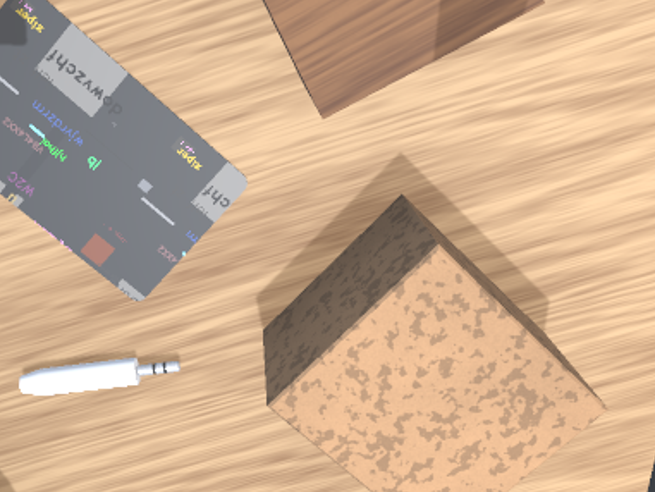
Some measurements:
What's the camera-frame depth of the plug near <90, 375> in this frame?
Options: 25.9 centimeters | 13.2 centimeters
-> 25.9 centimeters
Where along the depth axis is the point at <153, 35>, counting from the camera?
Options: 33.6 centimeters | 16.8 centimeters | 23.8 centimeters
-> 23.8 centimeters
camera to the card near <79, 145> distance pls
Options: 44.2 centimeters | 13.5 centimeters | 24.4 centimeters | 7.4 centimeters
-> 24.4 centimeters
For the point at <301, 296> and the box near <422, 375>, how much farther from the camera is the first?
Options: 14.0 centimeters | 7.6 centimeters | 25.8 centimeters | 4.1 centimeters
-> 4.1 centimeters
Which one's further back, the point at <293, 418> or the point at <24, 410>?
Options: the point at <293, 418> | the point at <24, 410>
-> the point at <24, 410>
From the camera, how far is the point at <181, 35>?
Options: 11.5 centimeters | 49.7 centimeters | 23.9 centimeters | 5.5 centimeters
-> 23.9 centimeters
